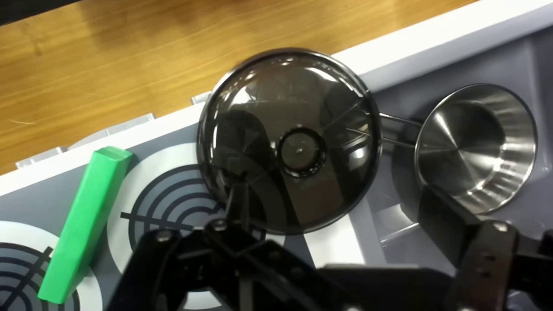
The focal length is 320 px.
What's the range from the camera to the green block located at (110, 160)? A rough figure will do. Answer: Its depth is about 17 centimeters.
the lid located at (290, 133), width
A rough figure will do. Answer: 12 centimeters wide.
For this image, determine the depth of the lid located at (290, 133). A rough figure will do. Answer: Approximately 19 centimeters.
